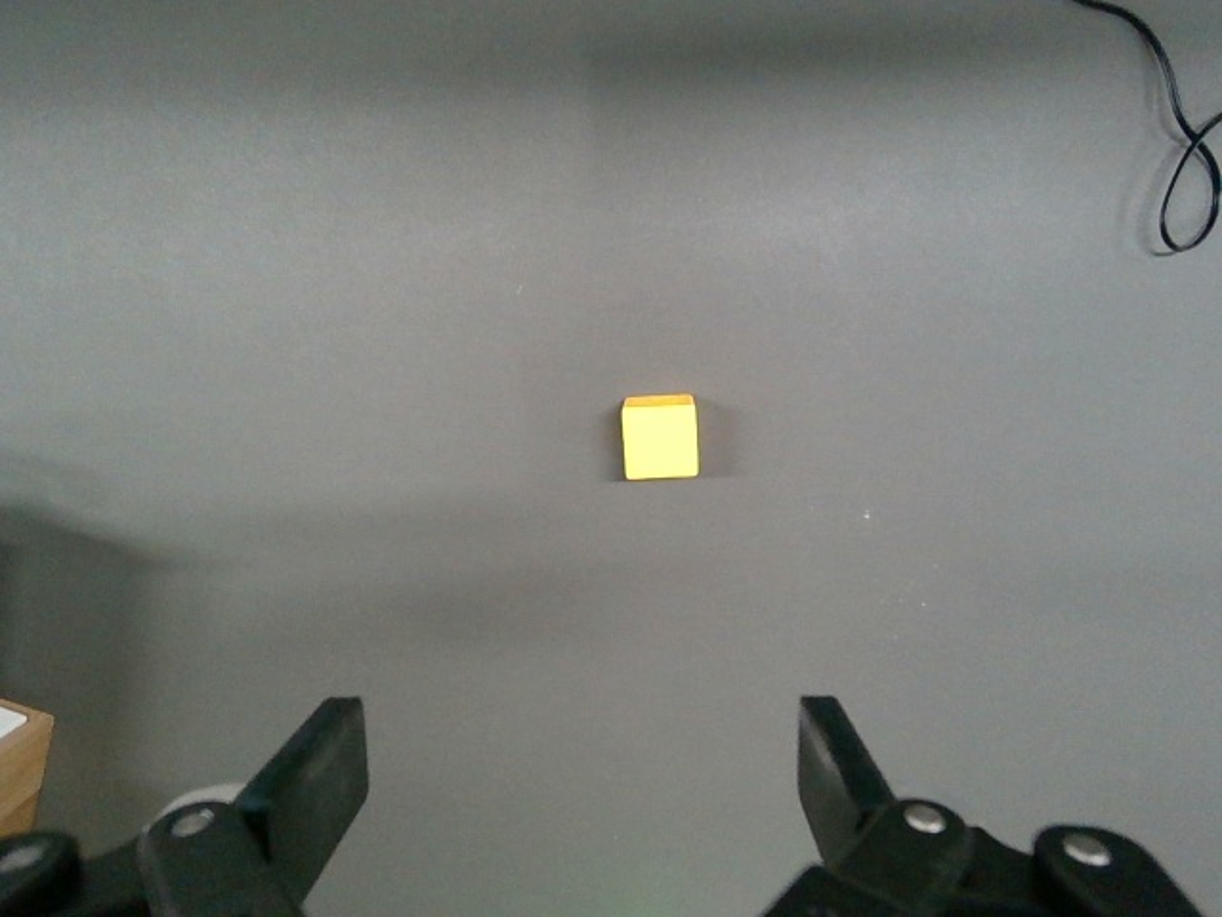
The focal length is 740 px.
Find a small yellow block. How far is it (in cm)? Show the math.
Location: (659, 421)
Edges: (658, 397), (662, 479)
Apparent size = √((662 - 658)² + (479 - 397)²) = 82 px
Real size ≈ 5.6 cm
Distance = focal length × real size / apparent size = 740 × 5.6 / 82 = 50.5 cm
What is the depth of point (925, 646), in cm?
58.3
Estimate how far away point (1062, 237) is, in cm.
51.1
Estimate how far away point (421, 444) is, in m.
0.567
